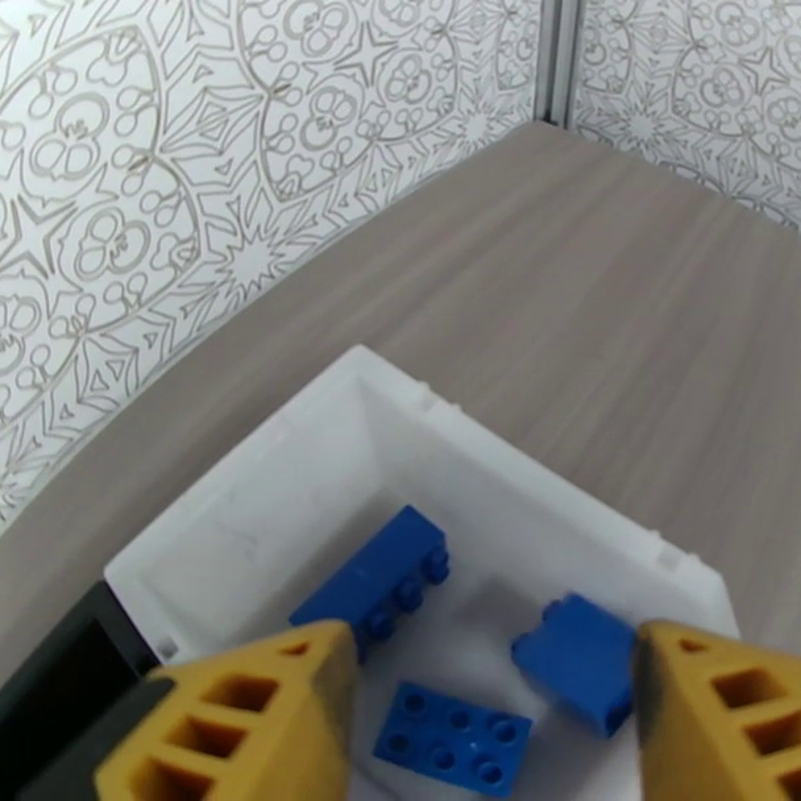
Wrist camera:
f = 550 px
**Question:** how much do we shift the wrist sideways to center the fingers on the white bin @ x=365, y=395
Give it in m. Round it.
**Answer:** left: 0.04m

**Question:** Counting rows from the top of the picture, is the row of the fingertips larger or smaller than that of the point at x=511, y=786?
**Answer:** smaller

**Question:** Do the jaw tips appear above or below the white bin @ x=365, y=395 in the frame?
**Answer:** below

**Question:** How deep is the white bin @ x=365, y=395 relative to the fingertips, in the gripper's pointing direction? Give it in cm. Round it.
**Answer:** 11cm

